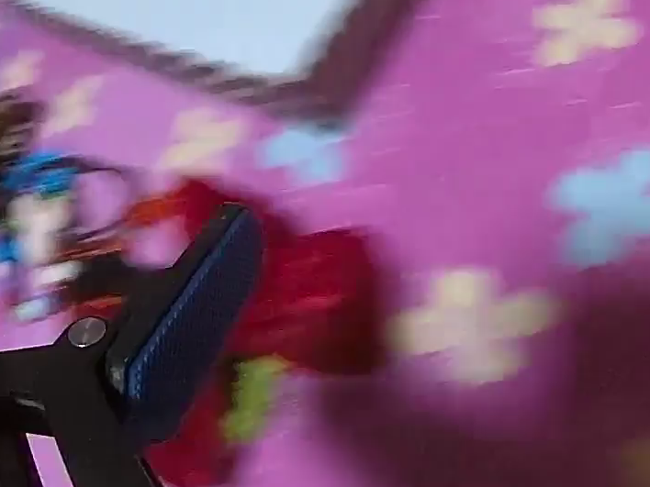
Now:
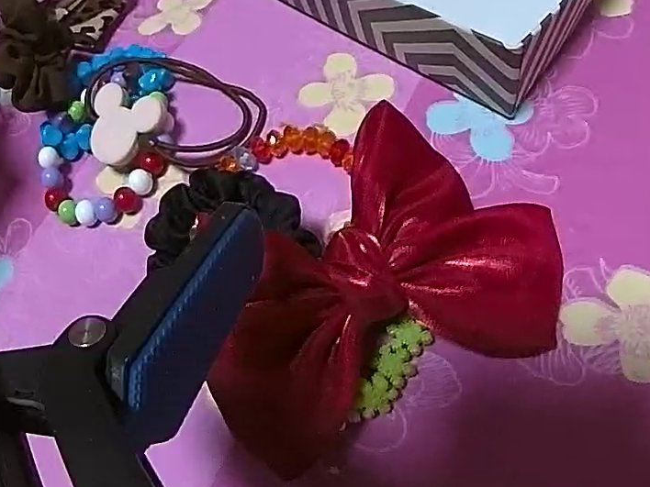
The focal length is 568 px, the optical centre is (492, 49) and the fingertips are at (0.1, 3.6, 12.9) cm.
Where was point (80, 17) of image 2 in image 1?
[2, 138]
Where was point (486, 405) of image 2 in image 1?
[345, 422]
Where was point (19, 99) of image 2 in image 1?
out of view
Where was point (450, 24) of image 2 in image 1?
[236, 72]
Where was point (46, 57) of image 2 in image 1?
out of view
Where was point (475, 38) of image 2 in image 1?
[263, 78]
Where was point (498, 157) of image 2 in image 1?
[319, 181]
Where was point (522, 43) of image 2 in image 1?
[305, 71]
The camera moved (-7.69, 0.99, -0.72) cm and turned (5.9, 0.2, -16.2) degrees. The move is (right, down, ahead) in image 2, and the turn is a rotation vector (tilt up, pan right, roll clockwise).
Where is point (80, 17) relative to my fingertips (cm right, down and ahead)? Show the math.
Match in image 1: (2, 138)
Lens distortion: too large to triangulate
Estimated depth ≈ 23.1 cm
Right of the camera ≈ -20.8 cm
Down from the camera ≈ -1.6 cm
Offset = (right, down, depth) − fingertips = (-20.8, -1.6, 23.1) − (0.1, 3.6, 12.9) = (-20.9, -5.2, 10.2) cm
Between the fingers? no
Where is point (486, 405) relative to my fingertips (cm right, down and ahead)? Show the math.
Match in image 1: (345, 422)
Lens distortion: too large to triangulate
Estimated depth ≈ 13.7 cm
Right of the camera ≈ -0.2 cm
Down from the camera ≈ 10.0 cm
Offset = (right, down, depth) − fingertips = (-0.2, 10.0, 13.7) − (0.1, 3.6, 12.9) = (-0.3, 6.4, 0.8) cm
Between the fingers? no
